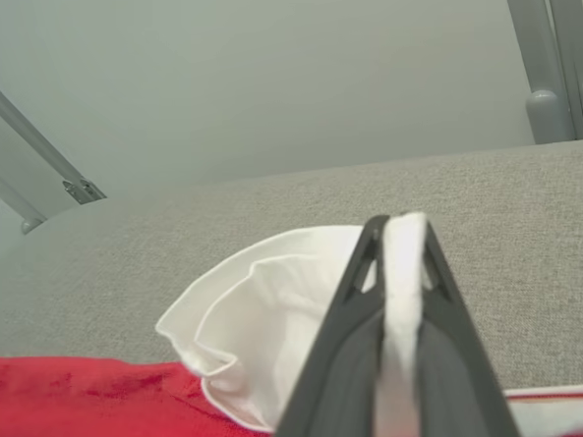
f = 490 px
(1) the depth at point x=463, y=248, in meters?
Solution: 0.236
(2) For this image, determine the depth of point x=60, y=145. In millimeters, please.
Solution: 1040
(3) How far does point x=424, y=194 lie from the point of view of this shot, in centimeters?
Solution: 28.9
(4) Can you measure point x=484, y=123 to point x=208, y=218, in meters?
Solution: 0.358
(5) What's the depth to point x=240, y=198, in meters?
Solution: 0.419
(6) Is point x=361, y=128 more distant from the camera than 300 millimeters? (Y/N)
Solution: Y
